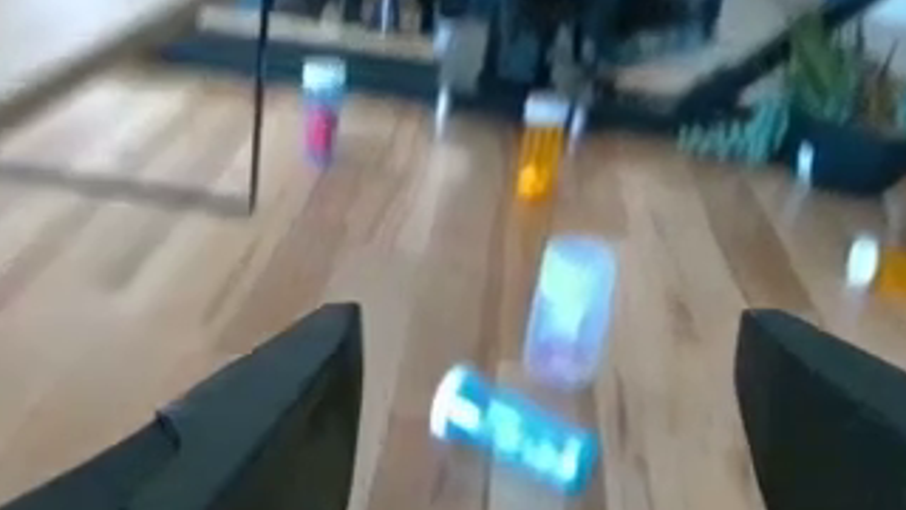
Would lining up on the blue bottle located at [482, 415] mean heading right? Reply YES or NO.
NO.
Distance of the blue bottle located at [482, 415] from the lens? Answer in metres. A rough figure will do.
About 0.36 metres.
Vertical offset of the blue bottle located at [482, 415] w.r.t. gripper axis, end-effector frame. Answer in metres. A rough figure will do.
0.15 metres down.
